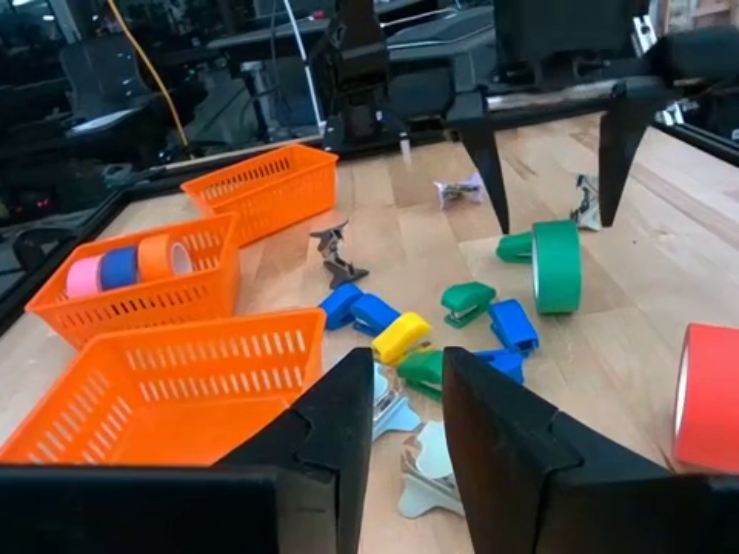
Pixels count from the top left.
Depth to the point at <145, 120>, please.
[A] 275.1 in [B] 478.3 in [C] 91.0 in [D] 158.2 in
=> C
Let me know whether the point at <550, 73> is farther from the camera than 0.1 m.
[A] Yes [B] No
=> A
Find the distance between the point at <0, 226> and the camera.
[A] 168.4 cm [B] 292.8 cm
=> B
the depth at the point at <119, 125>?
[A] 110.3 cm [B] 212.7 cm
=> B
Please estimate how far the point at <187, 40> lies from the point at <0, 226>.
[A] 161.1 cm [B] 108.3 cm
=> A
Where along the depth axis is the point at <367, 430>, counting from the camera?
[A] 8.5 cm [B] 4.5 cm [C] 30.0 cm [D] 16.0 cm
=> A
